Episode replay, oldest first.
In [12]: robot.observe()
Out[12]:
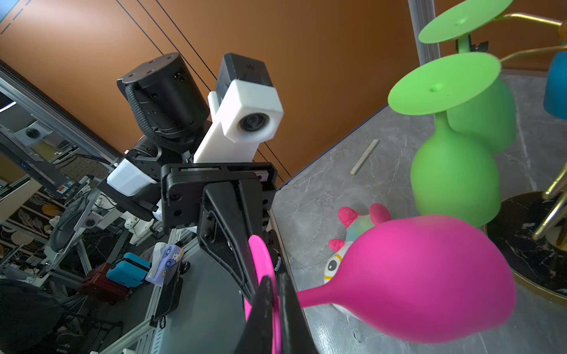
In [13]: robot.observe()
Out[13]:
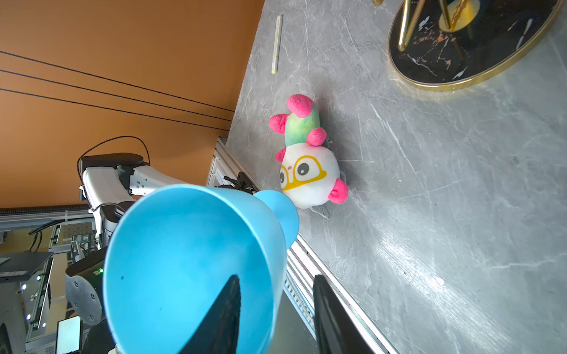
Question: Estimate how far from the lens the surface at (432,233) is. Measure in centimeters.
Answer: The range from the camera to the surface at (432,233) is 26 centimeters.

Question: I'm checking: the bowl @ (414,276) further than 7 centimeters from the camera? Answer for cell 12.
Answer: Yes

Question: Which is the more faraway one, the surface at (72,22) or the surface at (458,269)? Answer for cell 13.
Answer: Comparing how far the surface at (72,22) and the surface at (458,269) are from the camera, the farther is the surface at (72,22).

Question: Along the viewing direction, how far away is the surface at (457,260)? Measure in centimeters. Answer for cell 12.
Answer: The estimated depth of the surface at (457,260) from the camera is 12 centimeters.

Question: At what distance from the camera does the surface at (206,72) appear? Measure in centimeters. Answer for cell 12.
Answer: The estimated depth of the surface at (206,72) from the camera is 58 centimeters.

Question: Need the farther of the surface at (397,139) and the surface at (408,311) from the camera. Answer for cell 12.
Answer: Comparing the surface at (408,311) and the surface at (397,139), the more distant object is the surface at (397,139).

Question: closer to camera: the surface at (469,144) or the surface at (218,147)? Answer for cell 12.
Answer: Between the surface at (469,144) and the surface at (218,147), the one more in the foreground is the surface at (218,147).

